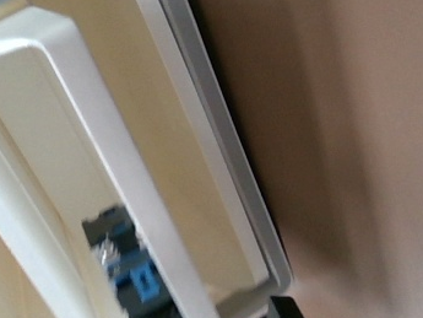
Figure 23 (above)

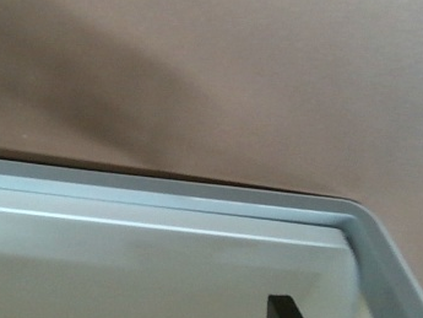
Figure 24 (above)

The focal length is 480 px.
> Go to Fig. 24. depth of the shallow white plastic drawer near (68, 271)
Roughly 8.7 in.
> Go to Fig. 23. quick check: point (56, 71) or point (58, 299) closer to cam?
The closer one is point (56, 71).
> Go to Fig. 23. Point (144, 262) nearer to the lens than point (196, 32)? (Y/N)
Y
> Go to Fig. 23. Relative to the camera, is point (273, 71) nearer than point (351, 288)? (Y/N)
Y
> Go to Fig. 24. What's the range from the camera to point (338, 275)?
I'd say 9.1 in.
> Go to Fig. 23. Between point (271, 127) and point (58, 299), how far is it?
Around 7.0 in.
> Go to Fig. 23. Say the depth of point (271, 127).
Approximately 10.7 in.
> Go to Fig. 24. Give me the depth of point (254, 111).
Looks like 8.2 in.
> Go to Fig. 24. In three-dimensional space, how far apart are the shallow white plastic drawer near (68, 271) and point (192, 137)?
I'd say 3.4 in.
